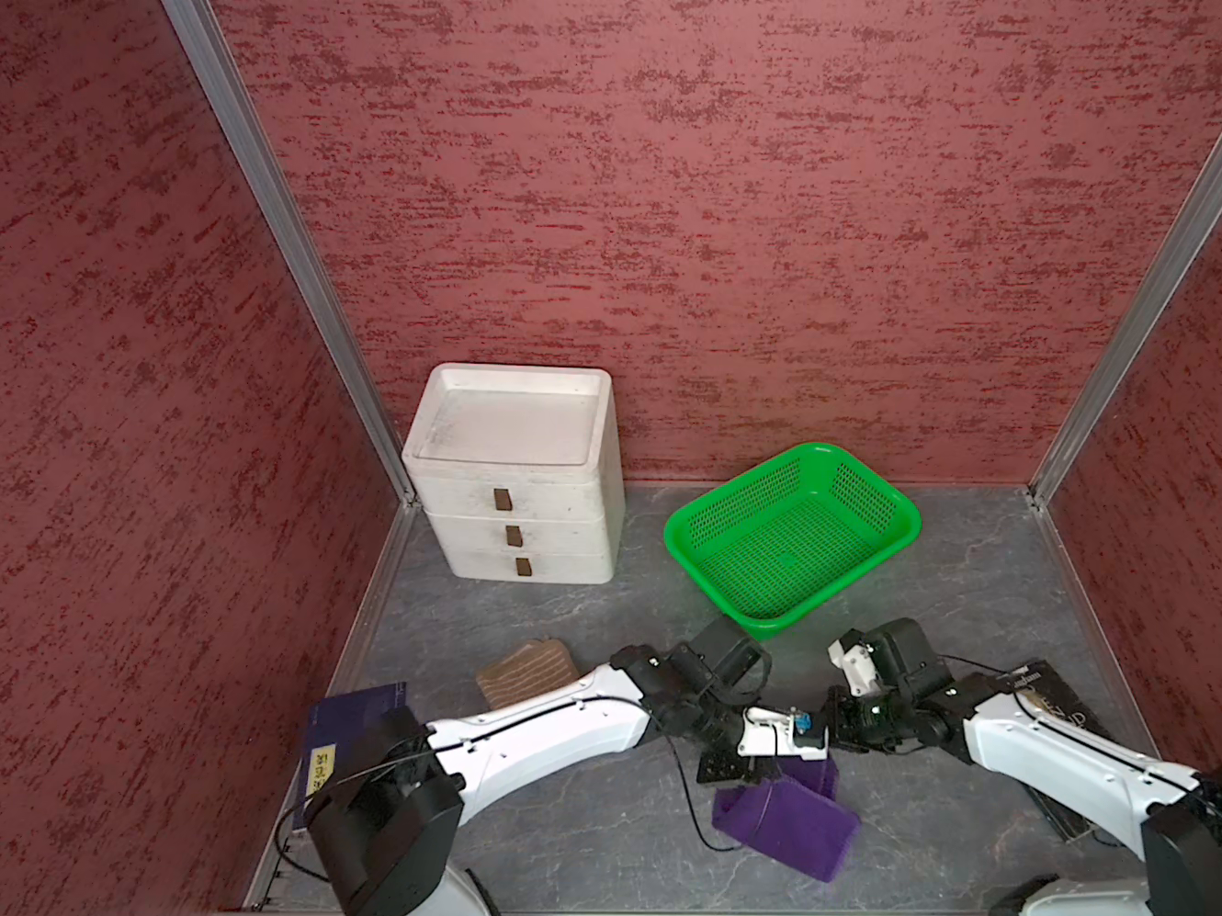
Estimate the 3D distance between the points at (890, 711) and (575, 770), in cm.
42.6
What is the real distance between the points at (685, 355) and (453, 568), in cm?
51.0
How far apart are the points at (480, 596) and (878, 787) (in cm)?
66.9
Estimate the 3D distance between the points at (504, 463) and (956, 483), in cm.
84.0
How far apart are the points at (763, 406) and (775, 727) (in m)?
0.62
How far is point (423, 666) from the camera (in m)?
1.00
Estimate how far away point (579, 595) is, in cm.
108.0
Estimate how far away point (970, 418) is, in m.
1.16
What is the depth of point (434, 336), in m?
1.04
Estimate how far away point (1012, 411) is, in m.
1.14
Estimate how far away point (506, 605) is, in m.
1.06
